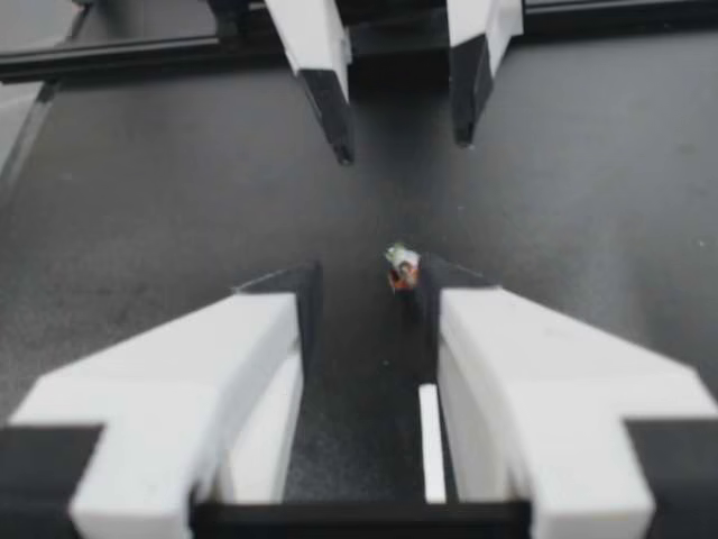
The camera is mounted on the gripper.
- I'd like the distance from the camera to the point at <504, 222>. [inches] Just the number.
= 18.6
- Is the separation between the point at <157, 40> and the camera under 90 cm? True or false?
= True
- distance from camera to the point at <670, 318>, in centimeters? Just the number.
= 41.0
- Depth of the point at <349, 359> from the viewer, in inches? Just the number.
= 16.1
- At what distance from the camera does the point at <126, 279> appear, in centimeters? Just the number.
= 46.9
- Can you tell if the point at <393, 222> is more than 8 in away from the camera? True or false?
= True
